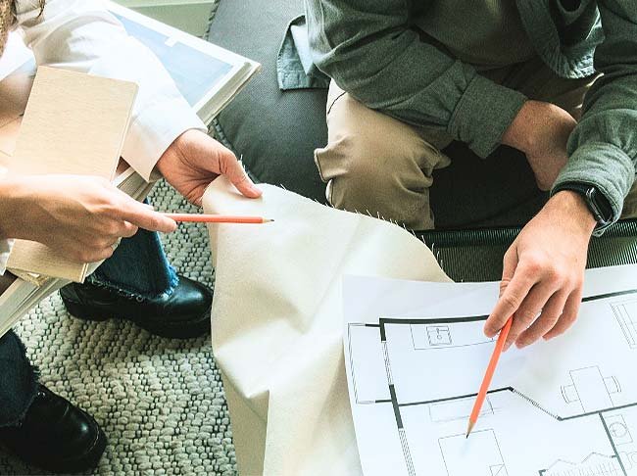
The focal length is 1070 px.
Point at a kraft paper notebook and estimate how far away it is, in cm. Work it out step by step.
Location: (68, 146)
Edge pixels: (36, 273), (87, 75)
Span in the image = √((87 - 36)² + (273 - 75)²) = 204 px
Actual span ≈ 21.7 cm
Depth = focal length · actual span / span in the image = 1070 · 21.7 / 204 = 113.8 cm
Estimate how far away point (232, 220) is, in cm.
113.0
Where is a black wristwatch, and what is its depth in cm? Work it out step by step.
Location: (592, 203)
Edge pixels: (571, 182), (612, 223)
Span in the image = √((612 - 571)² + (223 - 182)²) = 58 px
Actual span ≈ 6.1 cm
Depth = focal length · actual span / span in the image = 1070 · 6.1 / 58 = 112.5 cm
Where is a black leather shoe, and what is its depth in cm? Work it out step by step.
Location: (144, 309)
Edge pixels: (62, 300), (209, 313)
Span in the image = √((209 - 62)² + (313 - 300)²) = 148 px
Actual span ≈ 23.0 cm
Depth = focal length · actual span / span in the image = 1070 · 23.0 / 148 = 166.3 cm
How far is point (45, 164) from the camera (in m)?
1.141
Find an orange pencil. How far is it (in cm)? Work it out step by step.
Location: (489, 375)
Edge pixels: (466, 437), (512, 315)
Span in the image = √((512 - 466)² + (437 - 315)²) = 130 px
Actual span ≈ 13.1 cm
Depth = focal length · actual span / span in the image = 1070 · 13.1 / 130 = 107.8 cm
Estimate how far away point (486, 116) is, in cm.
128.4
